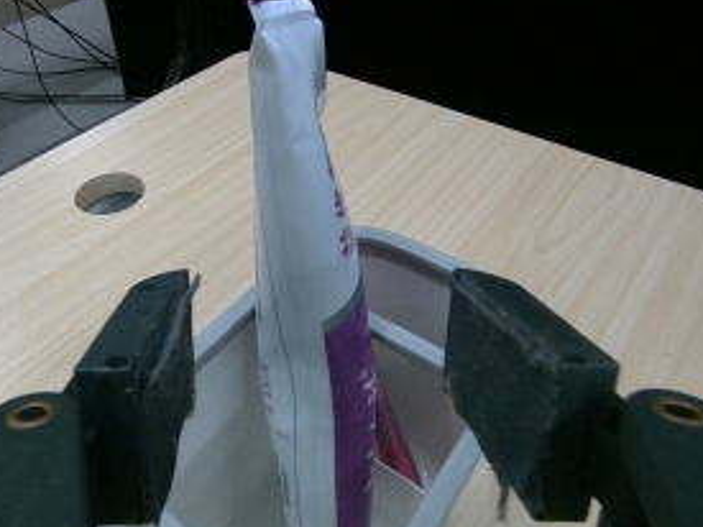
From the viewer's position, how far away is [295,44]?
113 mm

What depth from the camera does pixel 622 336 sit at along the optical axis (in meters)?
0.317

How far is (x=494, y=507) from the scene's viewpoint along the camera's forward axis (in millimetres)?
241

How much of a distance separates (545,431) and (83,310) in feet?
0.938

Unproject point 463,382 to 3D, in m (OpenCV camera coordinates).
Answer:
(0.018, 0.020, 0.096)

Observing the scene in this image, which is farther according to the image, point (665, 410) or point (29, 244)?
point (29, 244)

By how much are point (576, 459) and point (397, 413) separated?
120mm

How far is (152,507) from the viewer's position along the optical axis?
0.072 metres

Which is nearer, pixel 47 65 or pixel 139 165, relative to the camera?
pixel 139 165

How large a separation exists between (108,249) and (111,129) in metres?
0.155

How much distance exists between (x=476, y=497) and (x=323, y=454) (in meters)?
0.110

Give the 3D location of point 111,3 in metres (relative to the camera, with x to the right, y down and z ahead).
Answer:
(-0.610, -0.661, 1.346)

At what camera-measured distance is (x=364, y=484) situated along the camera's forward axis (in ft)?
0.566

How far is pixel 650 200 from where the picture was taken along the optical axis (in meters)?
0.409

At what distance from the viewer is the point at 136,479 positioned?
0.070 metres

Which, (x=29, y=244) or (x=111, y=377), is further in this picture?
(x=29, y=244)

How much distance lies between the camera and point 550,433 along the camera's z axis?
0.074 m

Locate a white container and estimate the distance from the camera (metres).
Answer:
(415, 259), 0.185 metres
